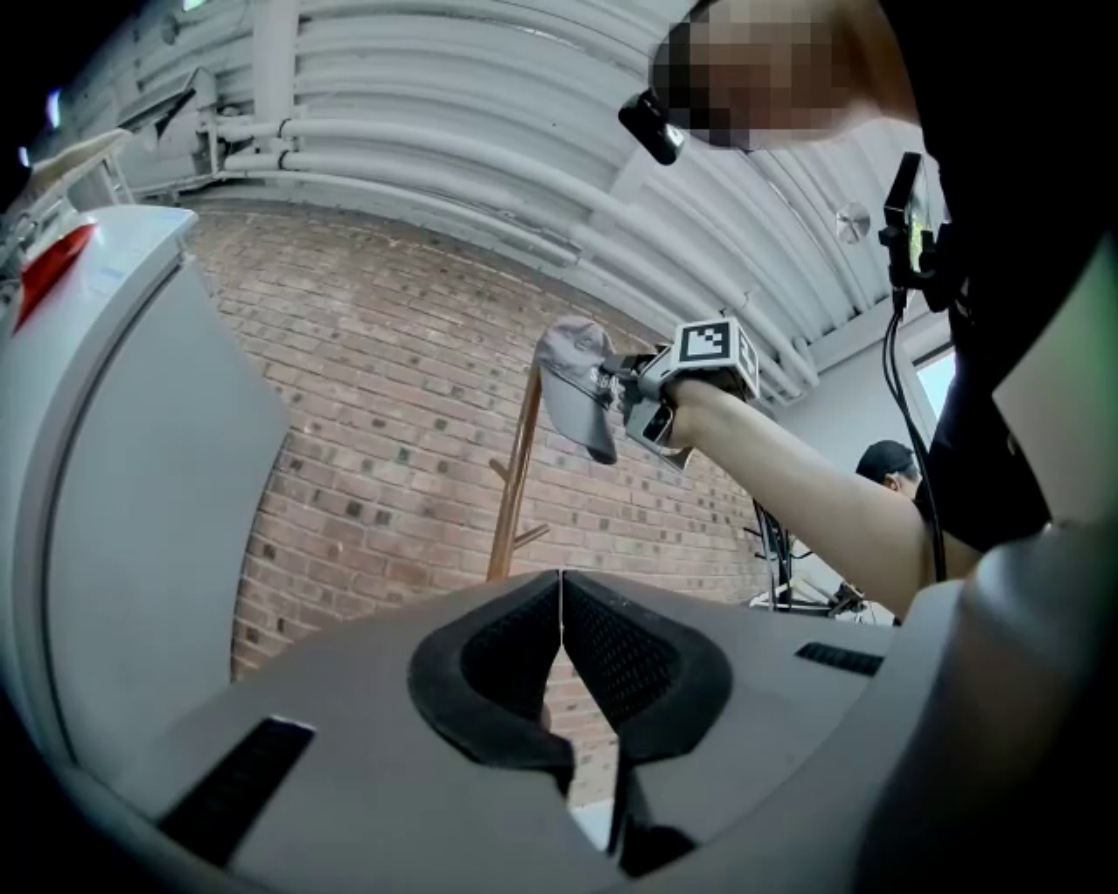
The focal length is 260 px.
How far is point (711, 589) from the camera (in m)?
0.987
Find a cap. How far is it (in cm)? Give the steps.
Location: (572, 351)
Edge pixels: (541, 391), (609, 389)
Apparent size = sqrt((609 - 541)**2 + (391 - 389)**2) = 68 px
True size ~ 9.3 cm
Distance = focal length * true size / apparent size = 260 * 9.3 / 68 = 35.6 cm
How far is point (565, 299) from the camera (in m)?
1.171
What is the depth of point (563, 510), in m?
0.818
